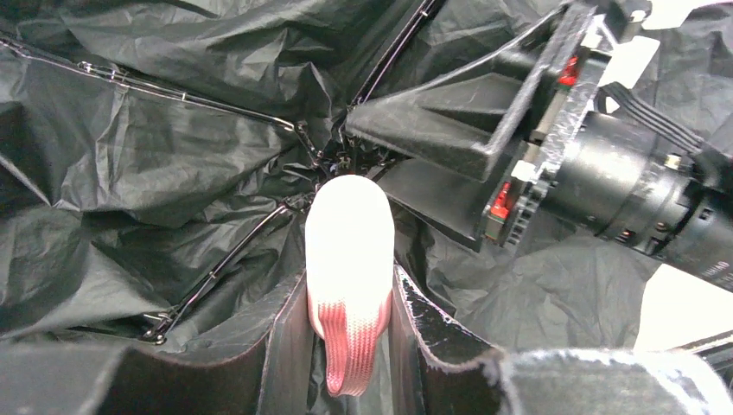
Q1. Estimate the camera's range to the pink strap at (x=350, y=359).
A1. approx. 117 mm

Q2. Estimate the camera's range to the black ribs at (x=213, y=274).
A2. approx. 274 mm

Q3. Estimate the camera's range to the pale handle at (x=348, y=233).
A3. approx. 115 mm

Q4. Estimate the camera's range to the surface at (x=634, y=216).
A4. approx. 169 mm

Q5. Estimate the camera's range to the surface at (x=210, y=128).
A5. approx. 280 mm

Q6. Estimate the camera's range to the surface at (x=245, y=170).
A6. approx. 284 mm

